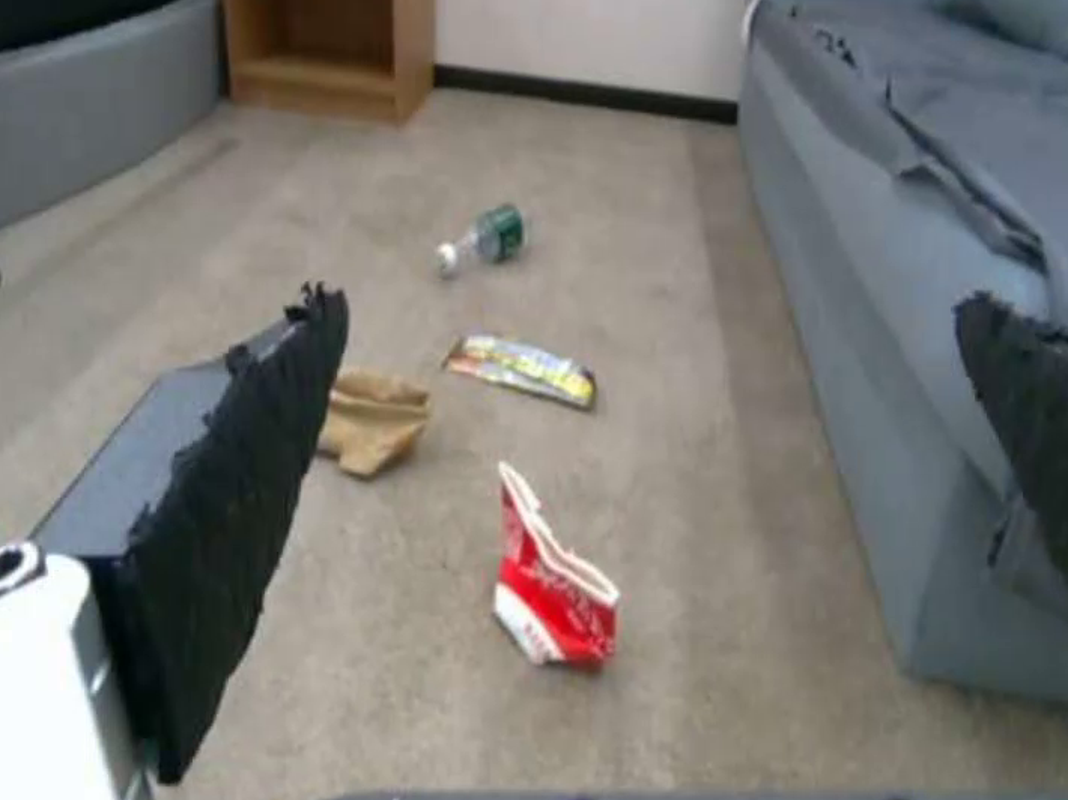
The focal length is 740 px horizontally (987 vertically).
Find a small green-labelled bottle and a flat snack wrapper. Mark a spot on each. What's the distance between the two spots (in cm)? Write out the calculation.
Small green-labelled bottle: pixel (480, 239), depth: about 117.3 cm
Flat snack wrapper: pixel (522, 366), depth: about 96.0 cm
Offset in the image plane: about 16.6 cm
Depth offset = 117.3 - 96.0 = 21.3 cm
Distance = sqrt(offset in the image plane^2 + depth offset^2) = sqrt(16.6^2 + 21.3^2) = 27.0 cm
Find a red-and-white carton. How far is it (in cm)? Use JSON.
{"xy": [554, 588], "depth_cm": 65.5}
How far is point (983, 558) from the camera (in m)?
0.593
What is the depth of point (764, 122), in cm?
135.9
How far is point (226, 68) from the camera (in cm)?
172.0
